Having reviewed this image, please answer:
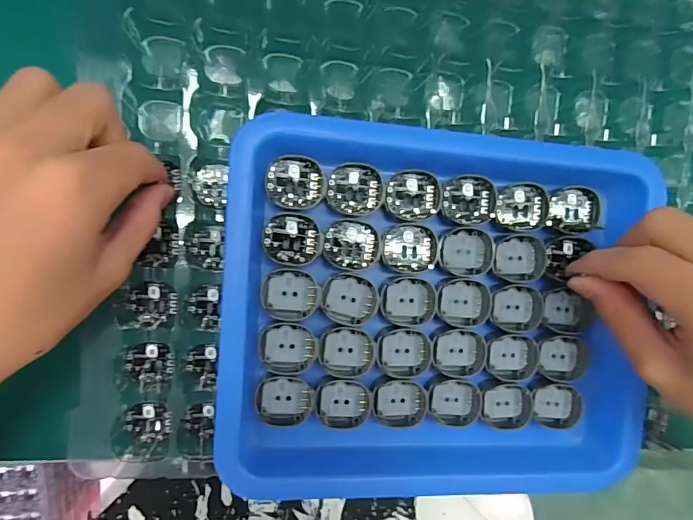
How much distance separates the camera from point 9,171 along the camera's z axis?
14.6 centimetres

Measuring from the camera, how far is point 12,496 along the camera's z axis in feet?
1.745

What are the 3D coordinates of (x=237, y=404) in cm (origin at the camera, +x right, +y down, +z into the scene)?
(-5.0, 6.6, 20.0)

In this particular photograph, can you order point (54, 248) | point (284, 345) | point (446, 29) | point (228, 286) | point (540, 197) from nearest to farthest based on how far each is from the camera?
point (54, 248), point (228, 286), point (284, 345), point (540, 197), point (446, 29)

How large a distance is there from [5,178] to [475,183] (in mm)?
201

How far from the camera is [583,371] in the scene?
0.251 m

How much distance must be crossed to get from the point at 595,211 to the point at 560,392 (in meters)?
0.100

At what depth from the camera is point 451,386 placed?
0.784ft

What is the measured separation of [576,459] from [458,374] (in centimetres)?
8.1

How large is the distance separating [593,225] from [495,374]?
96mm

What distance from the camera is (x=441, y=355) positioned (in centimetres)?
23.7

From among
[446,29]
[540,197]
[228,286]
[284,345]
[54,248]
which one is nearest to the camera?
[54,248]

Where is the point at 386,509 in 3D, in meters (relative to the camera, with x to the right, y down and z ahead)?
(0.030, 0.190, 0.336)

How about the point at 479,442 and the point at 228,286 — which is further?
the point at 479,442

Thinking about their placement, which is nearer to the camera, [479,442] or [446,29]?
[479,442]

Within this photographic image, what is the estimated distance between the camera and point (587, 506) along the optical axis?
1.291 meters

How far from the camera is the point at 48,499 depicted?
1.743 feet

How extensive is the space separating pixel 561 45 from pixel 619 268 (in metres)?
0.150

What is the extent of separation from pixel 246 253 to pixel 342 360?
2.87 inches

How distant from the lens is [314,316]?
0.735 ft

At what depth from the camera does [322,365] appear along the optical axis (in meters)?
0.224

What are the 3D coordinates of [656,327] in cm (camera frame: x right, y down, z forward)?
(13.9, 3.1, 21.0)
